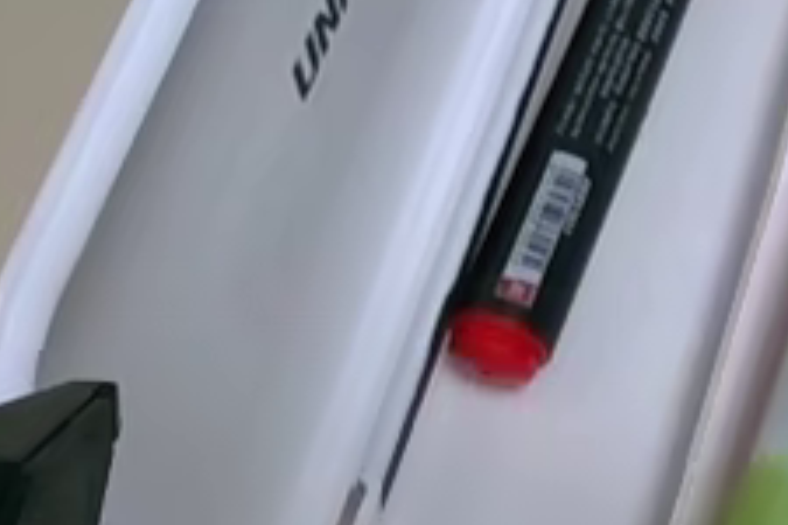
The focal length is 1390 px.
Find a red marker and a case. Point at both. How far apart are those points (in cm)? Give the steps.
Red marker: at (534, 257), depth ~ 23.1 cm
Case: at (253, 222), depth ~ 19.0 cm
Gap across the image ~ 4.2 cm
Depth gap = 23.1 - 19.0 = 4.1 cm
Straight-line distance = sqrt(gap across the image**2 + depth gap**2) = sqrt(4.2**2 + 4.1**2) = 5.9 cm
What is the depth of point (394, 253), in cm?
23.0
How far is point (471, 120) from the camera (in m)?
0.242
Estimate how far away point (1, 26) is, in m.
0.276
